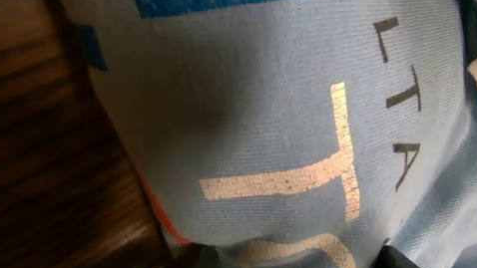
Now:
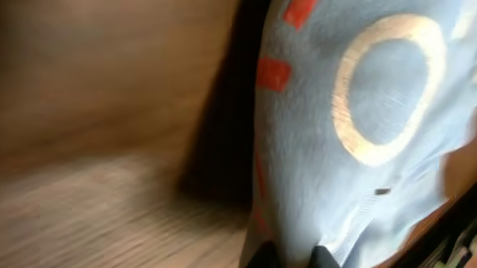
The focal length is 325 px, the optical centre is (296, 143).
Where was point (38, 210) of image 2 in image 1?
out of view
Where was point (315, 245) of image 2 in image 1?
on the gripper
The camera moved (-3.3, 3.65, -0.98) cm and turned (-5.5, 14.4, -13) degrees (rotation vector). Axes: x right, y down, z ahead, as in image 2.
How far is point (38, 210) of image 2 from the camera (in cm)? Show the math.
In image 1: out of view, so can't triangulate
Depth ≈ 8.8 cm
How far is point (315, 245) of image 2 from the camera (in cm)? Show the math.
In image 1: it moves with the camera, so can't triangulate
Depth ≈ 8.9 cm
